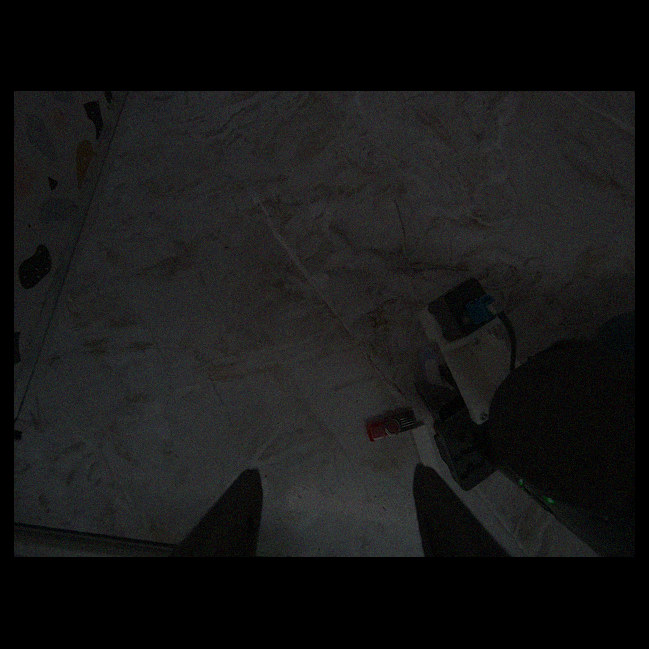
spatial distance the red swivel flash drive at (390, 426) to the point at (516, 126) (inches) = 16.6
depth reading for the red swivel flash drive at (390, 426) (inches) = 10.7
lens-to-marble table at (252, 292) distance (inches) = 11.7
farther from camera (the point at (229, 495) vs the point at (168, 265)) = point at (168, 265)
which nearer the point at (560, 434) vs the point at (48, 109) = point at (560, 434)
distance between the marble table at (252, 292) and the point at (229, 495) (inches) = 9.4
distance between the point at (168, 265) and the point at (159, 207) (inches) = 2.5
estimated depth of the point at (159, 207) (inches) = 12.1
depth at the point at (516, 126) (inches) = 14.2
